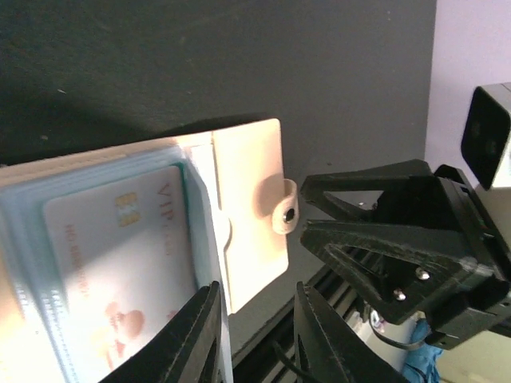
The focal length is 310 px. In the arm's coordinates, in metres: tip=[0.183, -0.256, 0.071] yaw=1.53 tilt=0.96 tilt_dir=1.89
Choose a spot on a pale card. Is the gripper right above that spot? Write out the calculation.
Pale card: pixel (120, 255)
Spot straight below the gripper: (154, 262)
Error right in the image ≈ -0.014 m
Error up in the image ≈ 0.007 m
Image right, in the arm's axes = (cos(yaw), sin(yaw)) = (cos(1.53), sin(1.53)) = (0.041, 0.999)
Image up, in the arm's axes = (-sin(yaw), cos(yaw)) = (-0.999, 0.041)
Move = error right * image right + error up * image up = -0.014 * (0.041, 0.999) + 0.007 * (-0.999, 0.041) = (-0.008, -0.014) m
Goal = tip + move = (0.183, -0.256) + (-0.008, -0.014) = (0.175, -0.270) m
Distance to move = sqrt((-0.008)^2 + (-0.014)^2) = 0.016 m
Lined up (within 0.02 m)? 0.016 < 0.02, so yes
